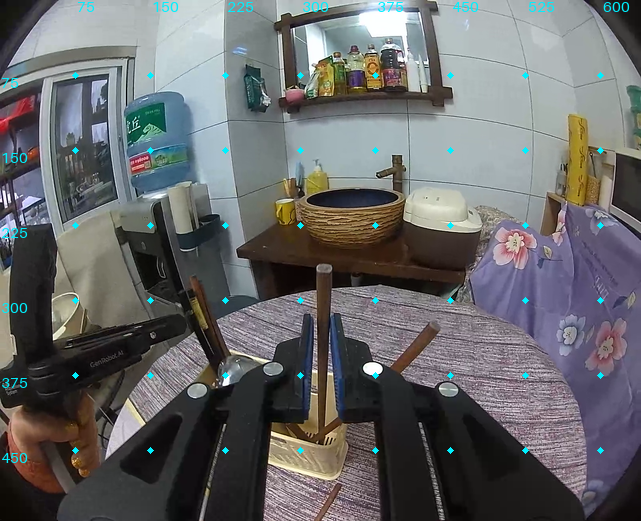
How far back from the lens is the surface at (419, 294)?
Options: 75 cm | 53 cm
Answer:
53 cm
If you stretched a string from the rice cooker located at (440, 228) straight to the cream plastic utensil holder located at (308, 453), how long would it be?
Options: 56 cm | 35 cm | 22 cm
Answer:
56 cm
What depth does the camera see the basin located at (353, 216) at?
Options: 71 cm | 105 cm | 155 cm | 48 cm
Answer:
71 cm
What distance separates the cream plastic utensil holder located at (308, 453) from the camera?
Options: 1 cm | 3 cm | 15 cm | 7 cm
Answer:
15 cm
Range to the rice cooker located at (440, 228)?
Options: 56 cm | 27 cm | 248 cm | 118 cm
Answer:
56 cm
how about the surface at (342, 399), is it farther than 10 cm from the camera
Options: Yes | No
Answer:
No
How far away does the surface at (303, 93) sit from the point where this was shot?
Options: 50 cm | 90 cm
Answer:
90 cm
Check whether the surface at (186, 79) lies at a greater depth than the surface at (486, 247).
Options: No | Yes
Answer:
Yes
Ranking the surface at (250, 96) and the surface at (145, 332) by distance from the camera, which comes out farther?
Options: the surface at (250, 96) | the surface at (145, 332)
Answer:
the surface at (250, 96)
